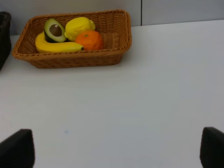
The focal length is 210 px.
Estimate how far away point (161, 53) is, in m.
0.574
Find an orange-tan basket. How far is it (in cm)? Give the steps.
Pixel: (73, 59)
Endpoints: (15, 44), (132, 36)
Span in pixels = √((132 - 15)² + (44 - 36)²) = 117 px
Actual span ≈ 29.9 cm
Depth = focal length × actual span / span in pixels = 210 × 29.9 / 117 = 53.7 cm
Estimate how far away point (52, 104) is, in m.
0.495
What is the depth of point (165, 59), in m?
0.556
